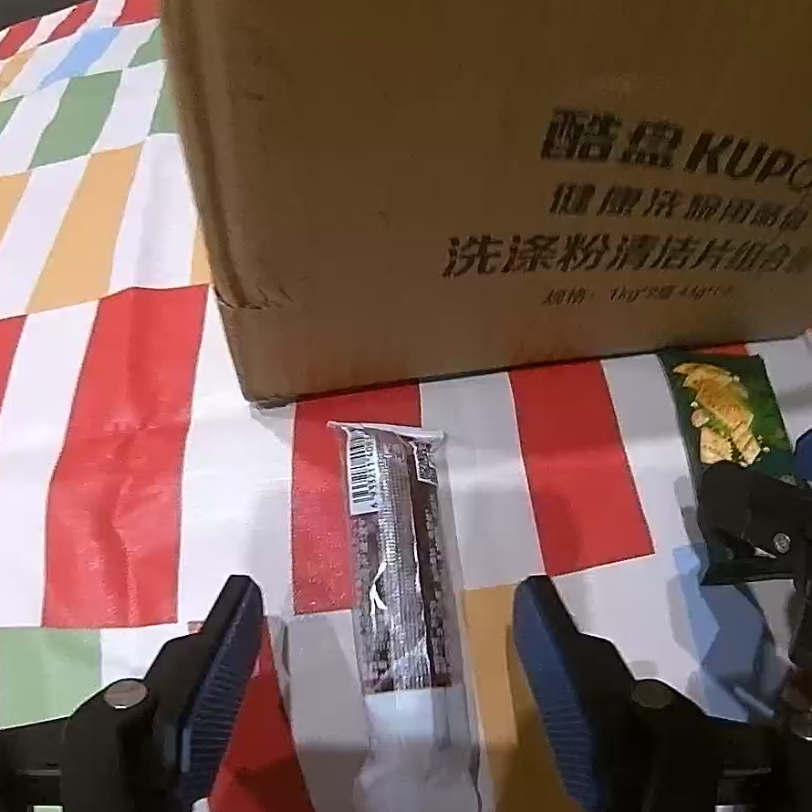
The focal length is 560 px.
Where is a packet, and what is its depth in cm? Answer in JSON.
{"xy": [417, 776], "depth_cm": 10.8}
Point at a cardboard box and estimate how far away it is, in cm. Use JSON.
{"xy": [513, 93], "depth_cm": 8.3}
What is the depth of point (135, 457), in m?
0.154
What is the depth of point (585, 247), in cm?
12.4
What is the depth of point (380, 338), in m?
0.144
